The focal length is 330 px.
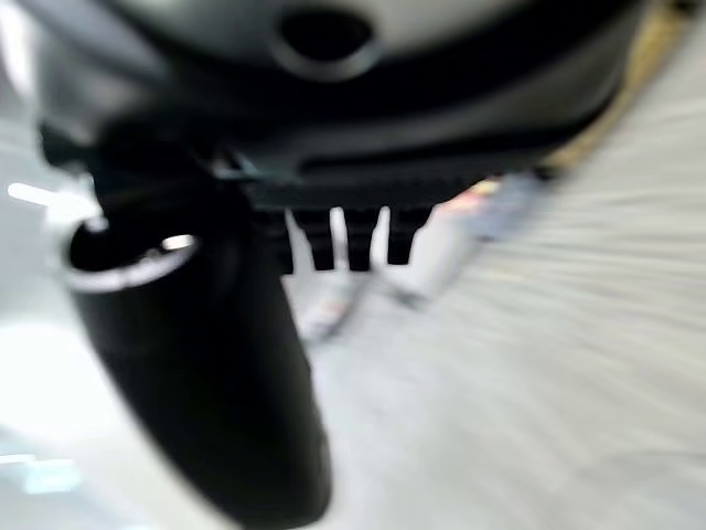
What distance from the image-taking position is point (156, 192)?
61 mm

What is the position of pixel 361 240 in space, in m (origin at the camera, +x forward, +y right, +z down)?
(0.170, 0.005, -0.019)

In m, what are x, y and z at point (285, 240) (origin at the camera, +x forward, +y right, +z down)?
(0.120, -0.024, -0.013)

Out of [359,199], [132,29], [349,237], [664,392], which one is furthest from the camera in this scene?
[664,392]

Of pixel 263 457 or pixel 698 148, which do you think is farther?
pixel 698 148

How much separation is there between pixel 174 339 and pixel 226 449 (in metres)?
0.035

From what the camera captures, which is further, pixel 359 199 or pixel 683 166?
pixel 683 166

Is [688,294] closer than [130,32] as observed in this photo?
No

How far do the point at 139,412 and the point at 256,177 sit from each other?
0.197 ft

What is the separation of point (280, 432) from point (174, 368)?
0.034 m

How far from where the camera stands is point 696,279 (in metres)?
0.256

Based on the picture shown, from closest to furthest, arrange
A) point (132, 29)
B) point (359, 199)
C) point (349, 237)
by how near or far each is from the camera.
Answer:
point (132, 29) → point (359, 199) → point (349, 237)

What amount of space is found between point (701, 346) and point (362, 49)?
0.330 meters

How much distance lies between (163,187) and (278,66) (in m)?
0.031

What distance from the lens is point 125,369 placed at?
71 mm

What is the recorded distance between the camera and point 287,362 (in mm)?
87

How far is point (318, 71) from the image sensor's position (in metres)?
0.044

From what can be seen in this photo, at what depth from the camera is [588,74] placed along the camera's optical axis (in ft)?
0.160

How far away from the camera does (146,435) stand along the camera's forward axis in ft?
0.266

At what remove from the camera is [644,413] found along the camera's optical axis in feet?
0.846

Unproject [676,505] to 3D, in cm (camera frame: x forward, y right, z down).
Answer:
(21.7, 21.7, 15.2)

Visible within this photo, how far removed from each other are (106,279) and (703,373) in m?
0.348

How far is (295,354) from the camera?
0.300 feet
